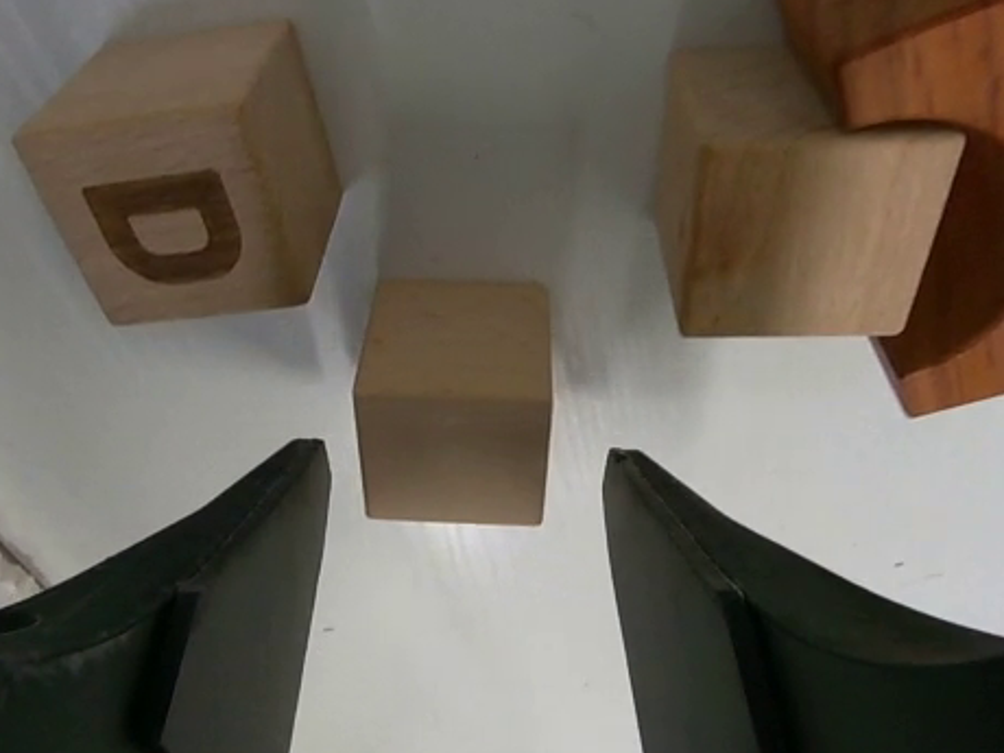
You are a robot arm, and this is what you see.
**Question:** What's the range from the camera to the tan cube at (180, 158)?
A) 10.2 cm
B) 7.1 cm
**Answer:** A)

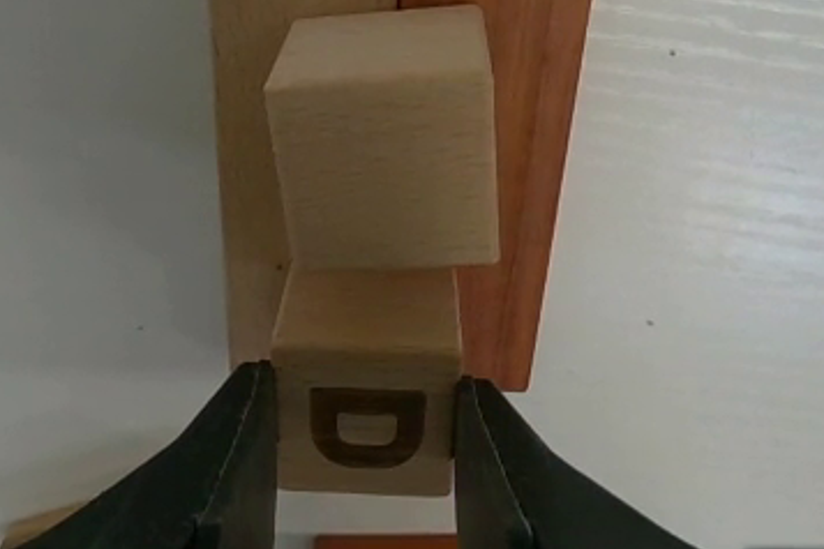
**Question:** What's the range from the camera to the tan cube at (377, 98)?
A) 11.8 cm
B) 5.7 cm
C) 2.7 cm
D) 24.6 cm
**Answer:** A)

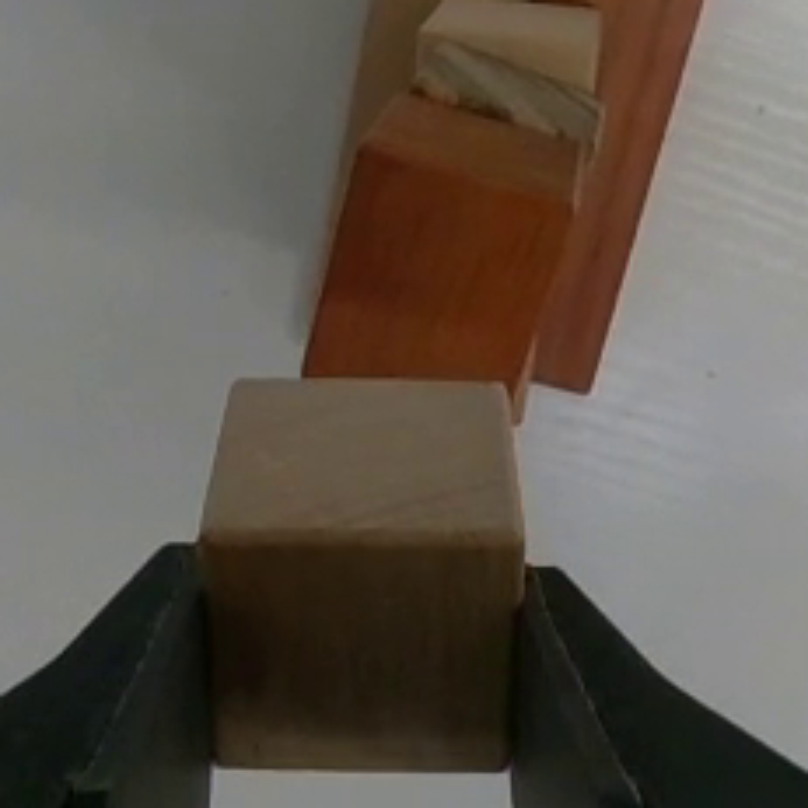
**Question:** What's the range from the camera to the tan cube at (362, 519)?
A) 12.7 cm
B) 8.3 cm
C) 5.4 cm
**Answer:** A)

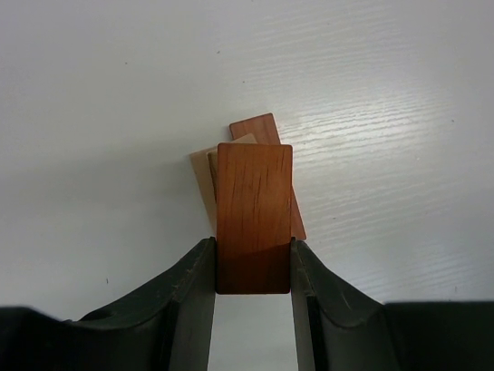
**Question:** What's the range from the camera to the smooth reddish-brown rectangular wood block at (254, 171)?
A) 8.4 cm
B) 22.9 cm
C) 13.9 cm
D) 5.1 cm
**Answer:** C)

